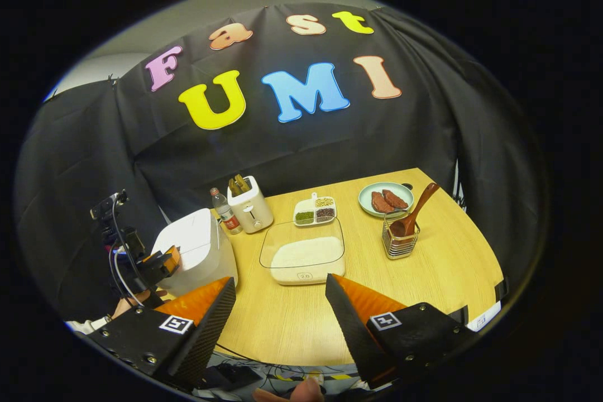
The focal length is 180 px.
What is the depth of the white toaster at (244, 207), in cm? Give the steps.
Actual size ≈ 12.4 cm
Edges: (233, 213), (264, 198)
Size in pixels = √((264 − 233)² + (213 − 198)²) = 34 px
Distance = focal length × actual size ÷ size in pixels = 180 × 12.4 ÷ 34 = 65.6 cm
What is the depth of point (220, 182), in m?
0.924
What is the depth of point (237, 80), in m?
0.619
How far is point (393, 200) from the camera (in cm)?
53.6
